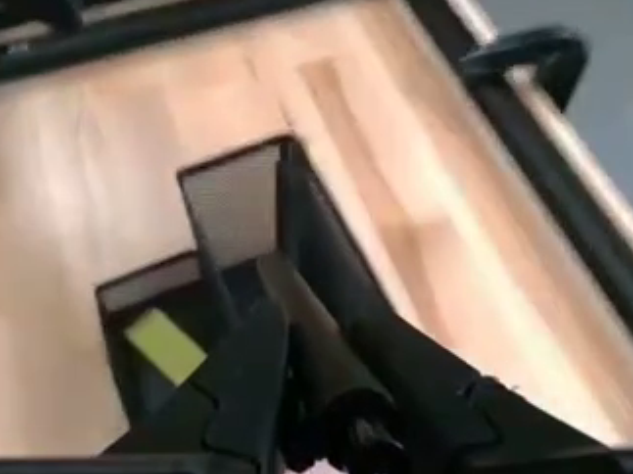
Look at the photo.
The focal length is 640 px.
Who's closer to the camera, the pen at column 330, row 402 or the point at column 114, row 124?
pen at column 330, row 402
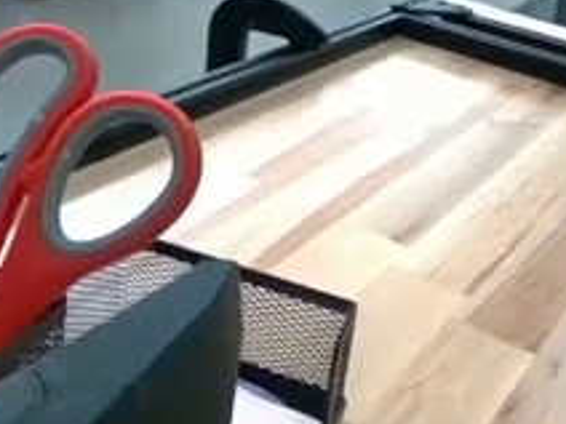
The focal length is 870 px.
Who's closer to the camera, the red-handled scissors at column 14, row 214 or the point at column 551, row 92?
red-handled scissors at column 14, row 214
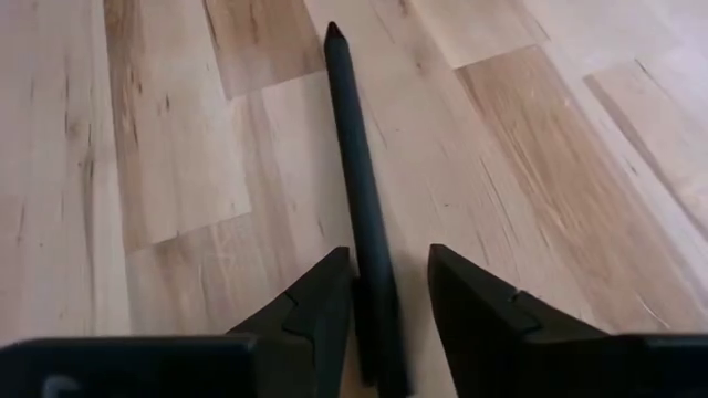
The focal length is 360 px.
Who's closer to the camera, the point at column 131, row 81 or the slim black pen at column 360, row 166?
slim black pen at column 360, row 166
